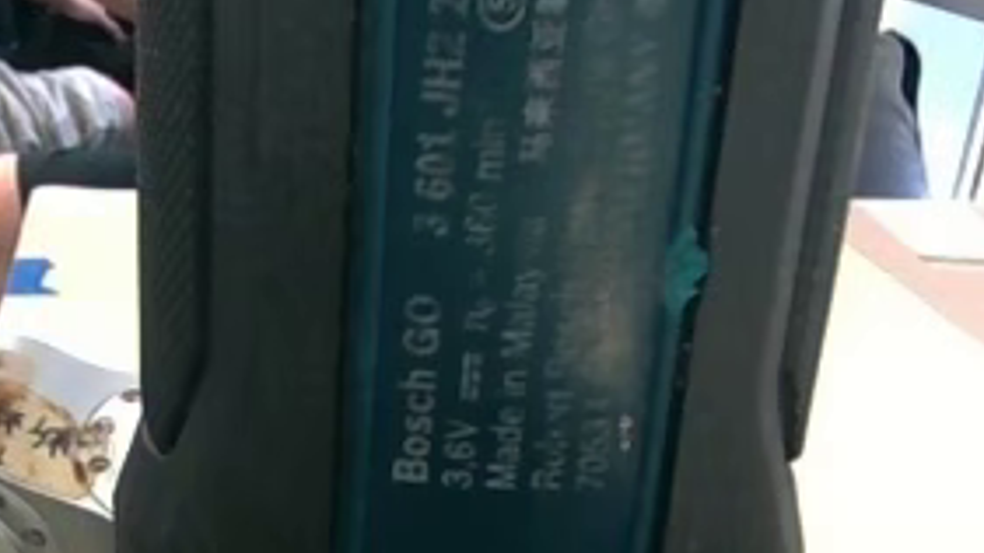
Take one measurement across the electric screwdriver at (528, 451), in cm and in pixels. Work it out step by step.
Physical size: about 3.2 cm
Edges: (136, 442), (791, 458)
Apparent size = sqrt((791 - 136)^2 + (458 - 442)^2) = 655 px
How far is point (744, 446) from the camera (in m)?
0.064
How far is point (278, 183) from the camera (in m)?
0.060
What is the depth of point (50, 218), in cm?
65.0
